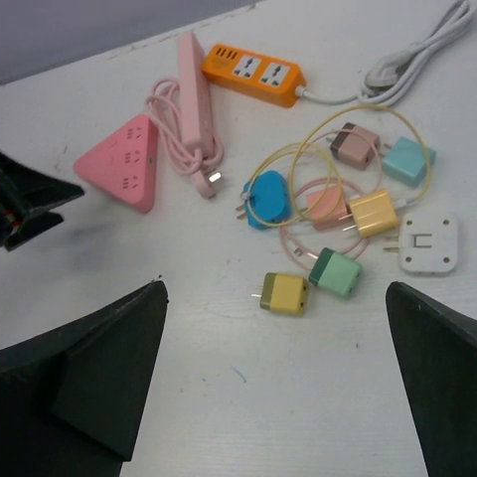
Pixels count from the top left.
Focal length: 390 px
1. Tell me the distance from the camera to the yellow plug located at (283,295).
I'd estimate 41.8 cm.
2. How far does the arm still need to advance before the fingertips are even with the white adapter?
Still 17.1 cm.
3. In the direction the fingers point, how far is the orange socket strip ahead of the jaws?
That'd be 42.0 cm.
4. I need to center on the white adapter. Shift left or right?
For the white adapter, it's right.
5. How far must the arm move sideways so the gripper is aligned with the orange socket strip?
Roughly 1.5 cm left.
